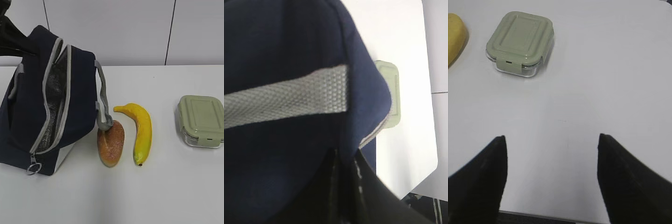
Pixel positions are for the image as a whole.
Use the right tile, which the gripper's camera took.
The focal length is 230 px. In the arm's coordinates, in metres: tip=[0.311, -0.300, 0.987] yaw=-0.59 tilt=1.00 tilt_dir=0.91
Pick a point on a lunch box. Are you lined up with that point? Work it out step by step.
Lunch box: at (520, 42)
Spot straight below the gripper: (532, 213)
Error right in the image ≈ -0.032 m
Error up in the image ≈ 0.280 m
Image right, in the arm's axes = (cos(yaw), sin(yaw)) = (cos(-0.59), sin(-0.59)) = (0.831, -0.556)
Image up, in the arm's axes = (-sin(yaw), cos(yaw)) = (0.556, 0.831)
Move = error right * image right + error up * image up = -0.032 * (0.831, -0.556) + 0.280 * (0.556, 0.831) = (0.129, 0.250) m
New position = tip + move = (0.311, -0.300) + (0.129, 0.250) = (0.440, -0.050) m
Length of the move = sqrt(0.129^2 + 0.250^2) = 0.281 m
Lined up (within 0.02 m)? 0.281 >= 0.02, so no
